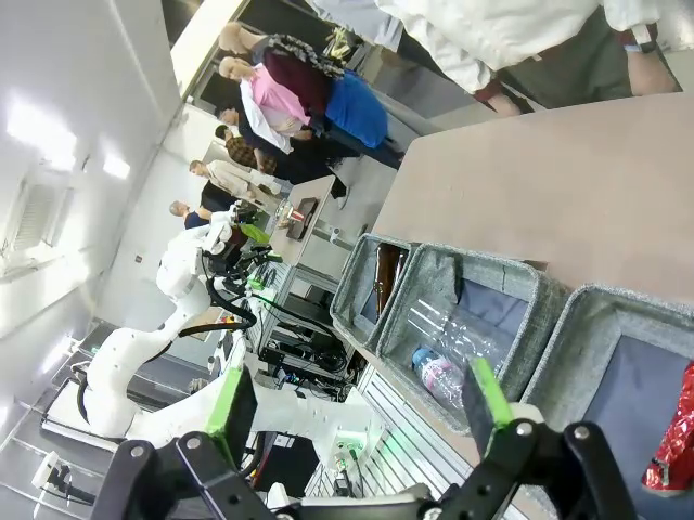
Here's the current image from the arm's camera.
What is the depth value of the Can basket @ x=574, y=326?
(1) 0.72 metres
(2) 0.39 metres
2
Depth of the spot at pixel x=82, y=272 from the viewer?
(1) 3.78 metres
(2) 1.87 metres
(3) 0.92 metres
1
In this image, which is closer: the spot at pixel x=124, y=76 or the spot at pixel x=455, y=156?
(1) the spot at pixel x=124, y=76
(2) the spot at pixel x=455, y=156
2
